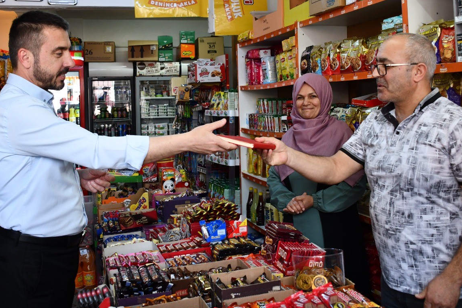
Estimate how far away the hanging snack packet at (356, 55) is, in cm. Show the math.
Edges: (356, 39), (358, 71)
Physical span: about 24.8 cm
Apparent span = sqrt((358 - 356)^2 + (71 - 39)^2) = 32 px
Focal length: about 440 px
Depth = focal length * physical span / apparent span = 440 * 24.8 / 32 = 341.0 cm
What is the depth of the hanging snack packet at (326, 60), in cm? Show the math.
Edges: (326, 42), (325, 75)
Physical span: about 28.0 cm
Apparent span = sqrt((326 - 325)^2 + (75 - 42)^2) = 33 px
Depth = focal length * physical span / apparent span = 440 * 28.0 / 33 = 373.3 cm
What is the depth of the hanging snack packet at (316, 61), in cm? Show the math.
Edges: (316, 45), (316, 73)
Physical span: about 25.0 cm
Apparent span = 73 - 45 = 28 px
Depth = focal length * physical span / apparent span = 440 * 25.0 / 28 = 392.9 cm
